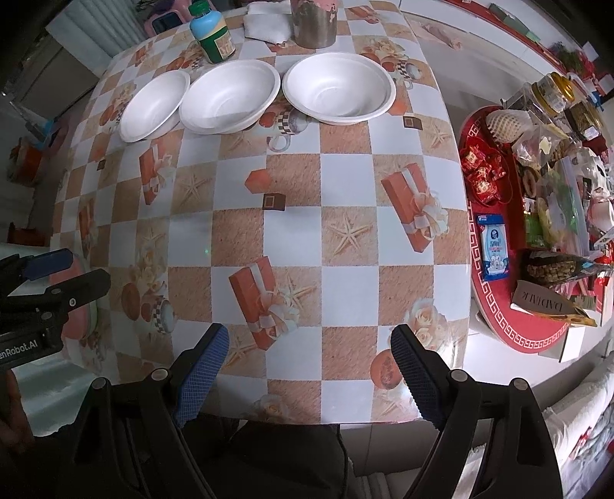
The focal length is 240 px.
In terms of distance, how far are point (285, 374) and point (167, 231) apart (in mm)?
222

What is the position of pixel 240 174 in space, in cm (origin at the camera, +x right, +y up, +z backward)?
(-8.0, 10.3, -25.5)

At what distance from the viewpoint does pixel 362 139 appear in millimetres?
250

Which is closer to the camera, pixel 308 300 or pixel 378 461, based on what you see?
pixel 308 300

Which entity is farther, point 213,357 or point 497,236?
point 497,236

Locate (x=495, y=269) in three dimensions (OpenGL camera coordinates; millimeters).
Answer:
(416, -15, -410)

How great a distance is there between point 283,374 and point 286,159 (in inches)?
9.56

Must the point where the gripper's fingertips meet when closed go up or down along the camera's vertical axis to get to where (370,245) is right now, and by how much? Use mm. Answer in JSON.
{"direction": "up", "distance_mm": 54}

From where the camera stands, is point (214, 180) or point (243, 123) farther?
point (214, 180)

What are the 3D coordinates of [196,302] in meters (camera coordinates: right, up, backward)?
(-0.131, -0.047, -0.253)

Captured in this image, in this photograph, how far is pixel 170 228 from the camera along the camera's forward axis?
0.842ft

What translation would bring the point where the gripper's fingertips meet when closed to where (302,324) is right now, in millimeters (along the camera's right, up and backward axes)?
(-8, -29, -118)

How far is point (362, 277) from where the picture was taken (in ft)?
0.805

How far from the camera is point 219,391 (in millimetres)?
248

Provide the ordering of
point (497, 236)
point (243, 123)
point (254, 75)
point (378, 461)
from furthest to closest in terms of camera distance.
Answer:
point (378, 461)
point (497, 236)
point (254, 75)
point (243, 123)

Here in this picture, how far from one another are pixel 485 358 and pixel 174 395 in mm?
1020

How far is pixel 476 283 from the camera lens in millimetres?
424

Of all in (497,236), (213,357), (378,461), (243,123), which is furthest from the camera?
(378,461)

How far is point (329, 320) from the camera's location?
246mm

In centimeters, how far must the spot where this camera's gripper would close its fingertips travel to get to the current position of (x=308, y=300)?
11.9

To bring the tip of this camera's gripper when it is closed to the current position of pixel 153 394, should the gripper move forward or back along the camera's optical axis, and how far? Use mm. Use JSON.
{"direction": "back", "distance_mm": 72}

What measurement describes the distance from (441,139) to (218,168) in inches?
11.05

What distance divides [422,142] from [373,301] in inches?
7.90

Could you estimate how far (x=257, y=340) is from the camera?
0.249 m

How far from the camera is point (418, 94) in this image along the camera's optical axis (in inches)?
9.53

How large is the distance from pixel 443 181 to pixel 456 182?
0.019m

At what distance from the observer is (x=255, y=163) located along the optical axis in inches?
10.01
